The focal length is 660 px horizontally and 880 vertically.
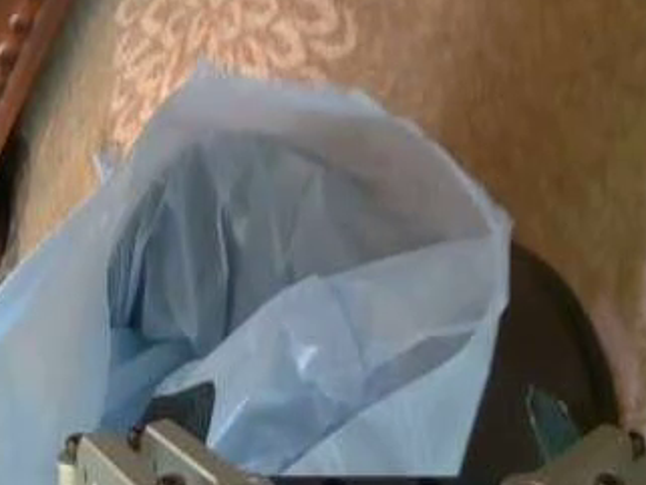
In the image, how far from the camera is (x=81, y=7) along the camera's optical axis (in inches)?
38.45

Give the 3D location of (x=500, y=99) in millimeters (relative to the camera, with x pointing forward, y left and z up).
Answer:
(513, -141, 86)

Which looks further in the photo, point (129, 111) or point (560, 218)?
point (129, 111)

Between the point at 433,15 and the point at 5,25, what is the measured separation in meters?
0.564

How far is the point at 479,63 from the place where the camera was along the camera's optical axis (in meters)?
0.528

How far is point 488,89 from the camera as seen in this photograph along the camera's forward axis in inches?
20.51

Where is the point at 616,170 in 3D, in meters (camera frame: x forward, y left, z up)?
(0.445, -0.203, 0.038)

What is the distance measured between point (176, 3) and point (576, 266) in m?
0.568

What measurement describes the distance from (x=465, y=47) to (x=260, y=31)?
0.259 metres

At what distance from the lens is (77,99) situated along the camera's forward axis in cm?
95.5

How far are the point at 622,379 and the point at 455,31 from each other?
249 mm

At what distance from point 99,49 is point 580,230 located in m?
0.717

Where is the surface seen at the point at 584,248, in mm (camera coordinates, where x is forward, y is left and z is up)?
(454, -183, -3)

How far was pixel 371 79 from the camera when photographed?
60.1 centimetres

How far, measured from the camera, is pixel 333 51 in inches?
25.10

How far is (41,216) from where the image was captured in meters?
0.982

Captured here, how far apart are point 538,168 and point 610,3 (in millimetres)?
103

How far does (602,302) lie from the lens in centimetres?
44.1

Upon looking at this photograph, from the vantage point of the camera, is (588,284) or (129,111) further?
(129,111)

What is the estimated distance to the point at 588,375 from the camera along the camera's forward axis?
0.428 m
